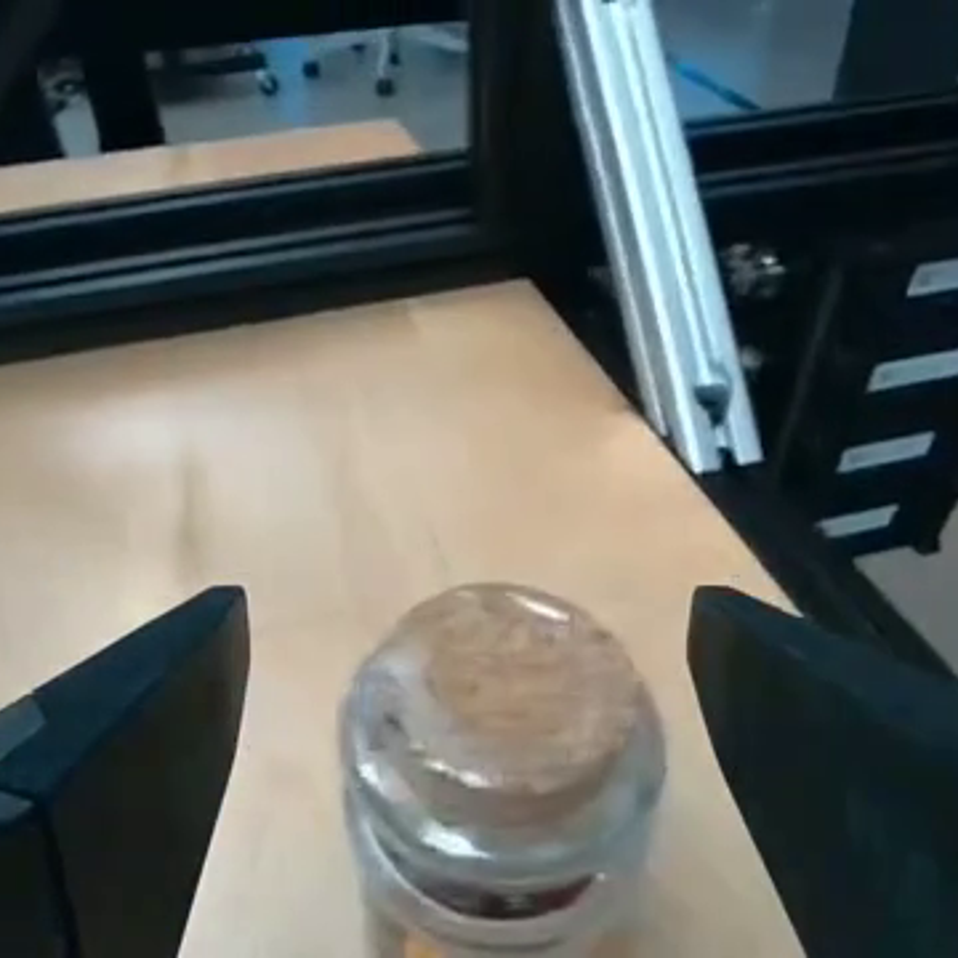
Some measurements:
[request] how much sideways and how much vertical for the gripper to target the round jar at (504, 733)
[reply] right: 0.003 m and down: 0.002 m
